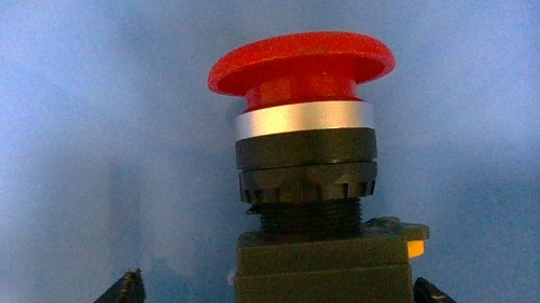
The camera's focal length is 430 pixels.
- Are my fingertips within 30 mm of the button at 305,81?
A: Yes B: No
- B: No
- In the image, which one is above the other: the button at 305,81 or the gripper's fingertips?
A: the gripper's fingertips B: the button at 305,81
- B: the button at 305,81
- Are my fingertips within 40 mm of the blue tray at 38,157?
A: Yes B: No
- B: No
